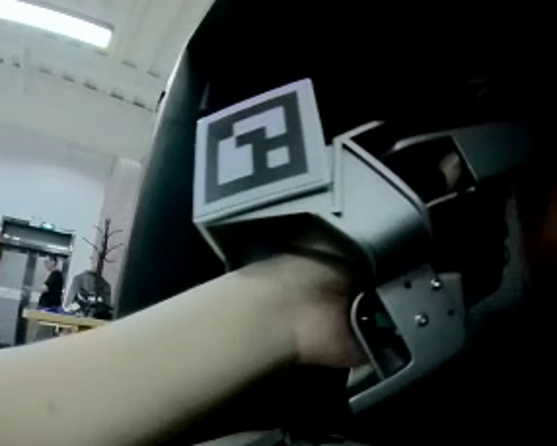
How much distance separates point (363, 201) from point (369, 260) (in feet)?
0.073

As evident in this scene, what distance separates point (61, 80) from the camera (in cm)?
233.0

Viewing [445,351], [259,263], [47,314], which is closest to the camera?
[445,351]

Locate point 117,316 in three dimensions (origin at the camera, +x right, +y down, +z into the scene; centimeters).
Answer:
(-13.3, 7.2, 21.4)

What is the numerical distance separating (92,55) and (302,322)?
9.769ft

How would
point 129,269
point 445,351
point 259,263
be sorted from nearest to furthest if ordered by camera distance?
point 445,351, point 259,263, point 129,269

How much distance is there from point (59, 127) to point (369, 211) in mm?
3231

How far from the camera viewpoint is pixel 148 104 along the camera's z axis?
2.722 m

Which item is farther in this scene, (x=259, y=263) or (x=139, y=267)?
(x=139, y=267)

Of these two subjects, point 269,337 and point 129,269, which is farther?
point 129,269

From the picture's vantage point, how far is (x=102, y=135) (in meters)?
2.632

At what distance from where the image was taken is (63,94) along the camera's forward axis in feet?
7.751

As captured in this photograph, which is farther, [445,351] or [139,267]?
[139,267]

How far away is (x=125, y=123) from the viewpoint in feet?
8.910

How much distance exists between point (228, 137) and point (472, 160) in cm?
11.3

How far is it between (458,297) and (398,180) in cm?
5.5

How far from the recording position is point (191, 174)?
29.7cm

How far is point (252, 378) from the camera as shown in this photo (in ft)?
0.415

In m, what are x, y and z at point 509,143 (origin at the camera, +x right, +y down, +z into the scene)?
(0.111, -0.044, 0.123)

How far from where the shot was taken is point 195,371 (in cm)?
11.9

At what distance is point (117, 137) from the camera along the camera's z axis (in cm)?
270.6

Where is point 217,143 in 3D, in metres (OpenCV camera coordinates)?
(-0.030, -0.040, 0.145)

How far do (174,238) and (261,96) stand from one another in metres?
0.165
